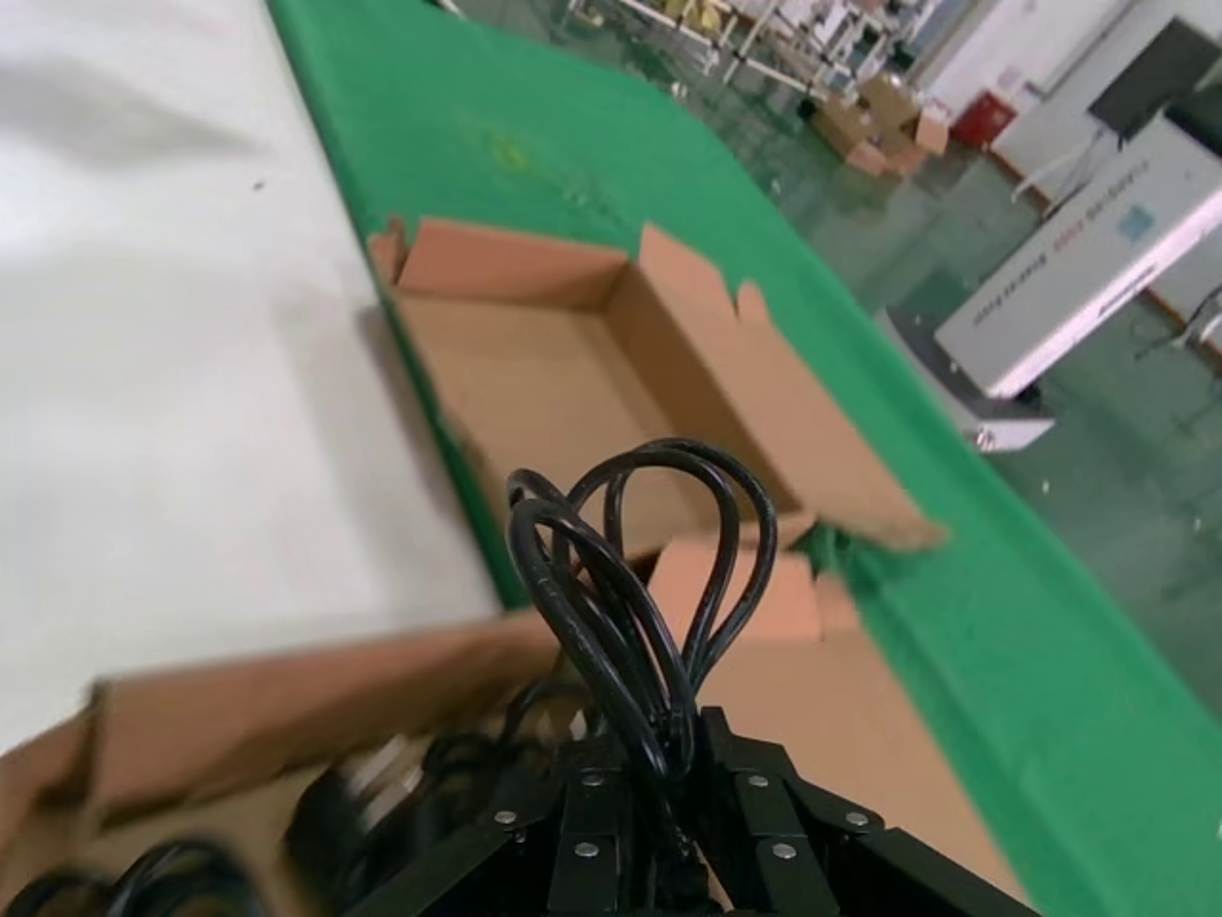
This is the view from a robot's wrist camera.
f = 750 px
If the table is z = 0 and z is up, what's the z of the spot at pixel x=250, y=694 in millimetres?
56
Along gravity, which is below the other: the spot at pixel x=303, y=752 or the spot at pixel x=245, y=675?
spot at pixel x=303, y=752
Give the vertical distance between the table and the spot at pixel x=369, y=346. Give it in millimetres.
0
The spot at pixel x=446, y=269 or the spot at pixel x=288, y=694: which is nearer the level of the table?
spot at pixel x=446, y=269
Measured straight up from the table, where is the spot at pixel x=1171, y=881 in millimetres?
0
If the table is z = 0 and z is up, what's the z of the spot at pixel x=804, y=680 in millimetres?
18
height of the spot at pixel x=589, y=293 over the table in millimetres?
20
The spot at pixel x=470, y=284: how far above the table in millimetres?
20
